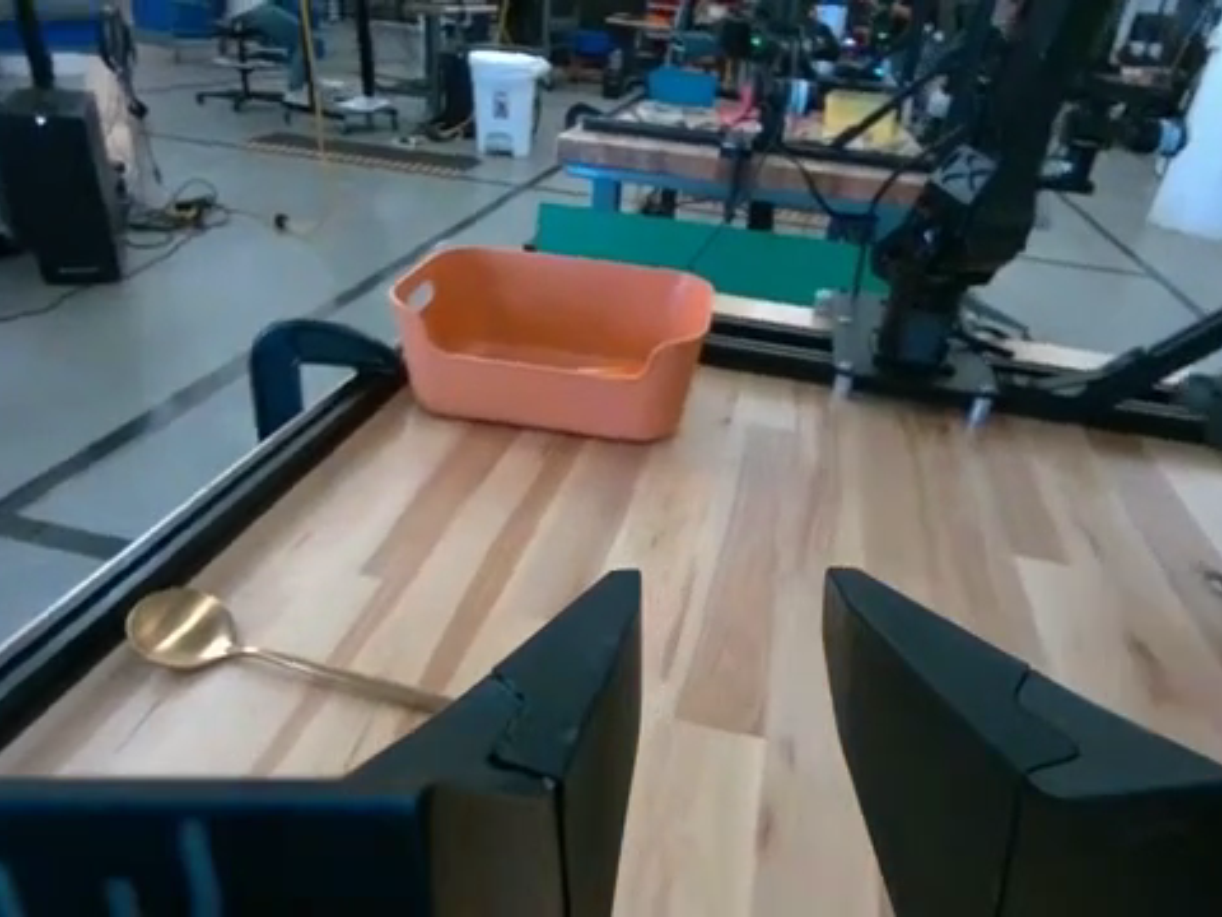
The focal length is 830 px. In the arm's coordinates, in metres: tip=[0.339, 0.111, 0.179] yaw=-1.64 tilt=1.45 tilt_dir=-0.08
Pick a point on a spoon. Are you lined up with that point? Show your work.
Spoon: at (182, 622)
Spot straight below the gripper: below the picture
Offset right in the picture ≈ -0.202 m
Offset up in the picture ≈ 0.190 m
Picture right, in the arm's axes = (cos(yaw), sin(yaw)) = (cos(-1.64), sin(-1.64)) = (-0.069, -0.998)
Picture up, in the arm's axes = (-sin(yaw), cos(yaw)) = (0.998, -0.069)
Move = offset right · picture right + offset up · picture up = -0.202 · (-0.069, -0.998) + 0.190 · (0.998, -0.069) = (0.204, 0.188) m
Goal = tip + move = (0.339, 0.111) + (0.204, 0.188) = (0.543, 0.299) m
Distance to move = √(0.204² + 0.188²) = 0.277 m
Lined up (within 0.02 m)? 0.277 ≥ 0.02, so no
